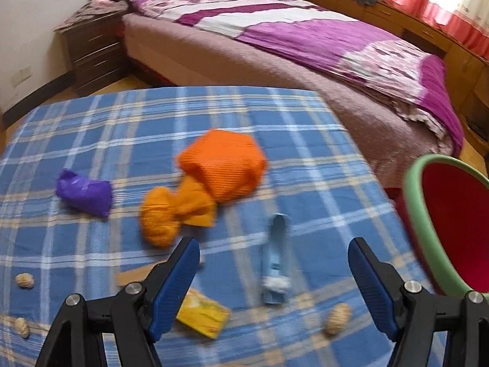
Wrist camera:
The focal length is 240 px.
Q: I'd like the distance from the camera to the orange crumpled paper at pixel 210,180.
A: Around 20.0 centimetres
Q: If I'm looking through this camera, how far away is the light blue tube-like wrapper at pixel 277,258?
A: Around 19.8 centimetres
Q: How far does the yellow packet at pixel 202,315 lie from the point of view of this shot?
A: Around 14.0 centimetres
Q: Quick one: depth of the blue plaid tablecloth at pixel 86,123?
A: Around 25.7 centimetres
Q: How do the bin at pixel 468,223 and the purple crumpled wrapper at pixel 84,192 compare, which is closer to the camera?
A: The purple crumpled wrapper
